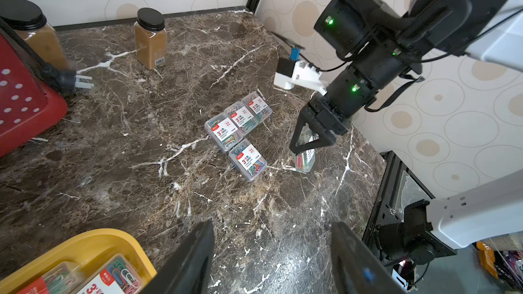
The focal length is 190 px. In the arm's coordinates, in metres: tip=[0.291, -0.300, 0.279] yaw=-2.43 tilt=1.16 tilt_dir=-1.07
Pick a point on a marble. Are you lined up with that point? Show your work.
Marble: at (130, 169)
Spot straight below the gripper: (193, 260)
Error right in the image ≈ -0.123 m
Error up in the image ≈ 0.110 m
Image right, in the arm's axes = (cos(yaw), sin(yaw)) = (cos(-2.43), sin(-2.43)) = (-0.757, -0.653)
Image up, in the arm's axes = (-sin(yaw), cos(yaw)) = (0.653, -0.757)
Move = error right · image right + error up · image up = -0.123 · (-0.757, -0.653) + 0.110 · (0.653, -0.757) = (0.165, -0.003) m
Goal = tip + move = (0.291, -0.300) + (0.165, -0.003) = (0.456, -0.303) m
Distance to move = √(0.165² + (-0.003)²) = 0.165 m
Lined up (within 0.02 m)? 0.165 ≥ 0.02, so no
